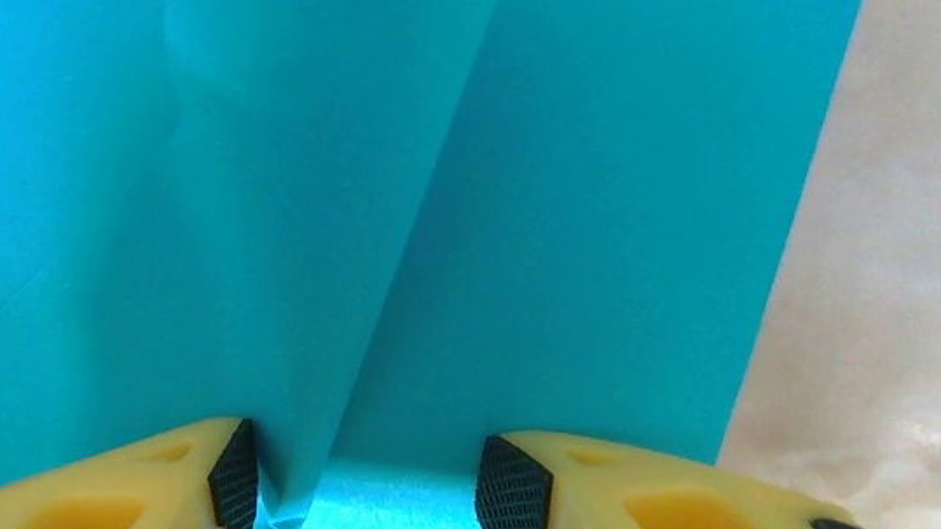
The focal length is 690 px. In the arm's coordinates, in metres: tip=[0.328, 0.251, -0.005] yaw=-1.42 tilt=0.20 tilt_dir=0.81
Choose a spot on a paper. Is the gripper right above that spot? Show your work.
Paper: pixel (236, 206)
Spot straight below the gripper: (387, 448)
Error right in the picture ≈ -0.017 m
Error up in the picture ≈ 0.037 m
Picture right, in the arm's axes = (cos(yaw), sin(yaw)) = (cos(-1.42), sin(-1.42)) = (0.150, -0.989)
Picture up, in the arm's axes = (-sin(yaw), cos(yaw)) = (0.989, 0.150)
Move = error right * picture right + error up * picture up = -0.017 * (0.150, -0.989) + 0.037 * (0.989, 0.150) = (0.034, 0.022) m
Target = tip + move = (0.328, 0.251) + (0.034, 0.022) = (0.362, 0.273) m
Distance to move = sqrt(0.034^2 + 0.022^2) = 0.040 m
Lined up (within 0.02 m)? 0.040 >= 0.02, so no
